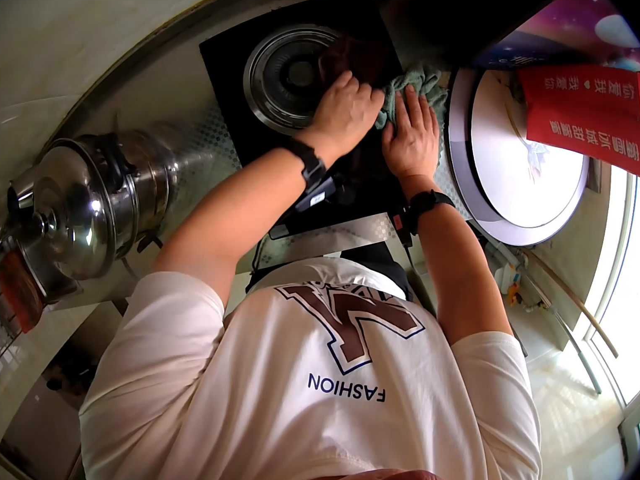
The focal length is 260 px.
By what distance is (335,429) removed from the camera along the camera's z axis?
0.140 meters

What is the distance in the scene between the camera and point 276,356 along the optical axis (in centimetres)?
18.4

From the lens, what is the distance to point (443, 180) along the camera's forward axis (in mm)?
434

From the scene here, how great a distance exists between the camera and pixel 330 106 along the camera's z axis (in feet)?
1.005

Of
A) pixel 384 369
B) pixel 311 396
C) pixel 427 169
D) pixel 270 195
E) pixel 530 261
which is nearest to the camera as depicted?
pixel 311 396

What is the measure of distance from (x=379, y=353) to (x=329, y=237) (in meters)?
0.390

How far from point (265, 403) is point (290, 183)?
0.772ft

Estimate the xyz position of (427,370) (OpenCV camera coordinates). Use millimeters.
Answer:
(91, 106, 178)

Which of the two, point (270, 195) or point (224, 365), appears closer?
point (224, 365)

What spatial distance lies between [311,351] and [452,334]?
156 mm

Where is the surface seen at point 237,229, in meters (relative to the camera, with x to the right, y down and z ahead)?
(-0.087, -0.011, 0.263)

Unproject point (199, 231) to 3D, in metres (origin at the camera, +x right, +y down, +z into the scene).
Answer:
(-0.119, -0.009, 0.234)

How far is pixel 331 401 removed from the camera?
16.7cm

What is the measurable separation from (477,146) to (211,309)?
480 mm

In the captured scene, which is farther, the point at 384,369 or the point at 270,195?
the point at 270,195

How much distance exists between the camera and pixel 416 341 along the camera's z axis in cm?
20.6

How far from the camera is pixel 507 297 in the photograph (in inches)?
31.29

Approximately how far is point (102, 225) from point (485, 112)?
65.9 centimetres

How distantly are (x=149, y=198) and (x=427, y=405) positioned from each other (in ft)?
1.640

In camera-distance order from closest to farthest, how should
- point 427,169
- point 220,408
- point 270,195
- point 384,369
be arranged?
point 220,408
point 384,369
point 270,195
point 427,169

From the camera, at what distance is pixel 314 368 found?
178 millimetres

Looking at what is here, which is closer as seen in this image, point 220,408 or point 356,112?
point 220,408

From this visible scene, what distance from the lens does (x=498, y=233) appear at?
1.489ft
